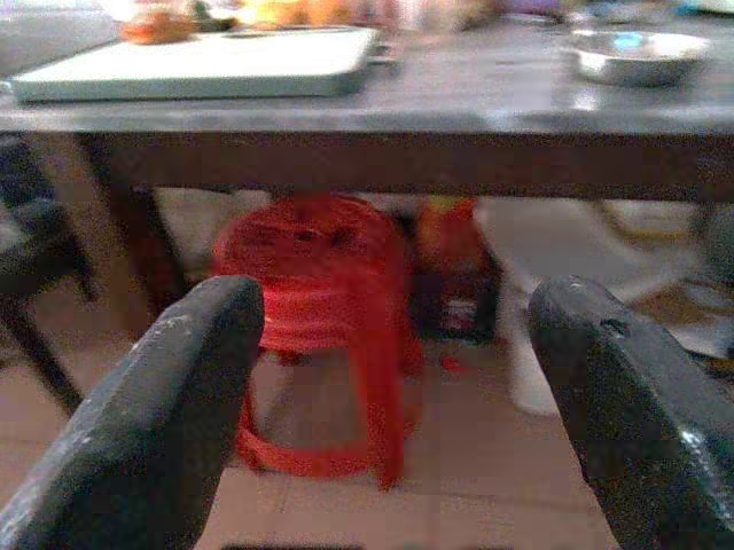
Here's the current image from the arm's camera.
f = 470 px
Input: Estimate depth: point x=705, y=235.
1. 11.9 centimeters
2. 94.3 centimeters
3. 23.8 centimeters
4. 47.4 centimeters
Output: 2
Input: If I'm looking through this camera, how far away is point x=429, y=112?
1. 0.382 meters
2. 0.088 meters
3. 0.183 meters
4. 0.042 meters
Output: 1
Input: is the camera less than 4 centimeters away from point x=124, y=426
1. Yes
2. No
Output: 2
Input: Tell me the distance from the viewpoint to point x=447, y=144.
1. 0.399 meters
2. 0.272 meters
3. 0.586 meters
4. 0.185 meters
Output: 1
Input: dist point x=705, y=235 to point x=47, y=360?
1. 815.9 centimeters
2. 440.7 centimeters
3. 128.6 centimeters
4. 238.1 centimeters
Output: 3
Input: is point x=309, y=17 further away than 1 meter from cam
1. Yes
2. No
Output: 2
